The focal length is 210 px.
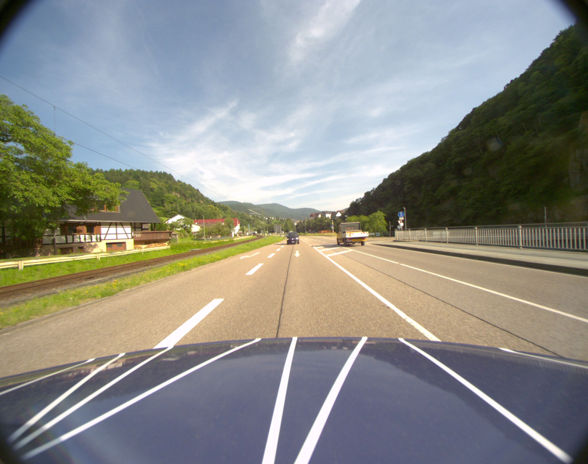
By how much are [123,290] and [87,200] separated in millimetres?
19958

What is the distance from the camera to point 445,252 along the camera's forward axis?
11553mm

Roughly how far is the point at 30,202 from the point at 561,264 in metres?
28.3

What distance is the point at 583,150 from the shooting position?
2292 inches

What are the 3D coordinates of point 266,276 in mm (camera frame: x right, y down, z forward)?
(-1144, 1671, 8258)

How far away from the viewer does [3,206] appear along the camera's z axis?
14.2 metres

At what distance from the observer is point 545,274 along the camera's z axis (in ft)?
21.5

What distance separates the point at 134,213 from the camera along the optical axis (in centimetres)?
2935

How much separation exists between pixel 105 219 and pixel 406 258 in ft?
108

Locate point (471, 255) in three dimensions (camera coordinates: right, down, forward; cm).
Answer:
(845, 104, 991)

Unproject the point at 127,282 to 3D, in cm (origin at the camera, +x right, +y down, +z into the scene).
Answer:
(-624, 179, 768)

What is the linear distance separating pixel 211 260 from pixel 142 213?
25541mm

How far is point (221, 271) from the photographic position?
995cm

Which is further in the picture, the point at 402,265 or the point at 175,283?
the point at 402,265

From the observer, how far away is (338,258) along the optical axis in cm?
1273

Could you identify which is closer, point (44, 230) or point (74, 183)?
point (74, 183)

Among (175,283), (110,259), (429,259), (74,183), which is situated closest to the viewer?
(175,283)

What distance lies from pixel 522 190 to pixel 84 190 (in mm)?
115340

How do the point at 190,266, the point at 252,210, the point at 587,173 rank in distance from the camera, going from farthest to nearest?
the point at 587,173
the point at 252,210
the point at 190,266

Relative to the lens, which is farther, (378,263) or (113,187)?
(113,187)

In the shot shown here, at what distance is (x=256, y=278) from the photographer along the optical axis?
26.2 feet

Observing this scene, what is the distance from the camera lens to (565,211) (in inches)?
2335

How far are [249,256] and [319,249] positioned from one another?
6.72m
